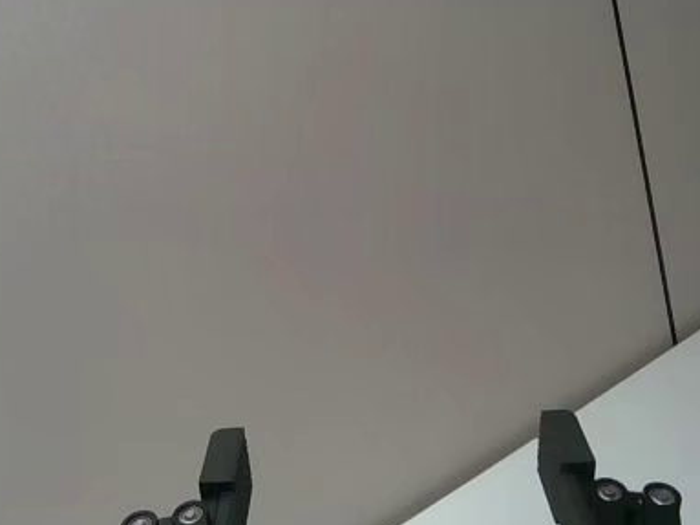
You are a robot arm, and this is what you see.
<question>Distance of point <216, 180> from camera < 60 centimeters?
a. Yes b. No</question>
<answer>a.</answer>
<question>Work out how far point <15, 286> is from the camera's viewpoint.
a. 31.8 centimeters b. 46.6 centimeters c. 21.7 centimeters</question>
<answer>a.</answer>
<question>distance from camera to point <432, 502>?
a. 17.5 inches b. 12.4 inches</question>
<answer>a.</answer>
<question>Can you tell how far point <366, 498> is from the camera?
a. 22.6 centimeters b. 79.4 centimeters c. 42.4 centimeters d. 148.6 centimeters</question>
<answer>c.</answer>
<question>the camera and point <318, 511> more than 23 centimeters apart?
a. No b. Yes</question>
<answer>b.</answer>
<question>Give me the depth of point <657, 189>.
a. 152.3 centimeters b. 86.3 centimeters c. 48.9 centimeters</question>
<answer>c.</answer>
